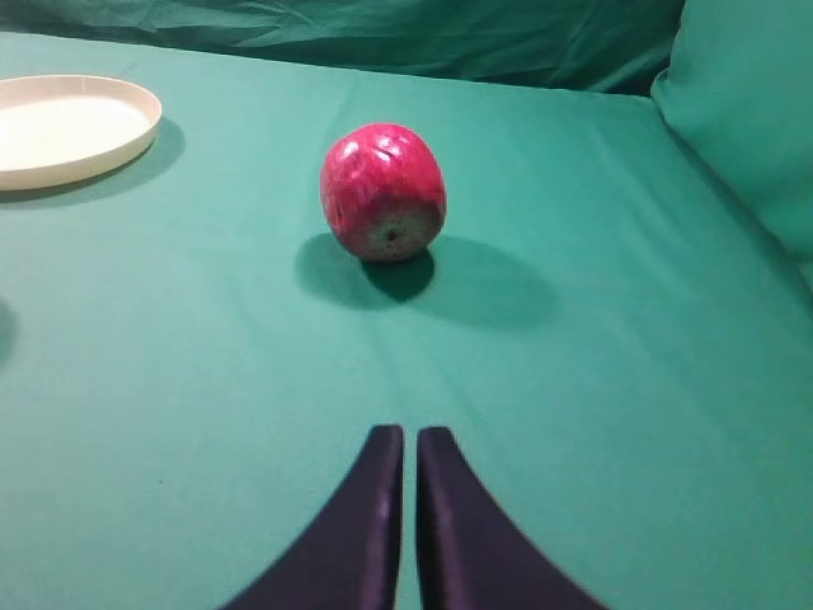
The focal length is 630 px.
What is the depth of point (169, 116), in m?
0.553
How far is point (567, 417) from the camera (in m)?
0.306
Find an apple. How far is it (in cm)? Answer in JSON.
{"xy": [382, 191], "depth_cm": 35.5}
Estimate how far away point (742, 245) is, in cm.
43.6
